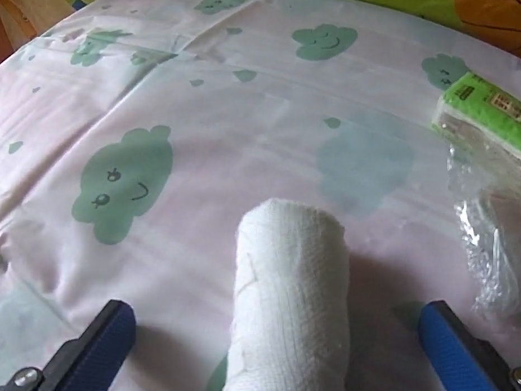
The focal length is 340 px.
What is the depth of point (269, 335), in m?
0.084
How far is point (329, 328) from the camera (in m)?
0.086
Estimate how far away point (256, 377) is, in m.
0.078
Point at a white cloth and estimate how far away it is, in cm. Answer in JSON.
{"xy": [287, 356], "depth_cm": 8.0}
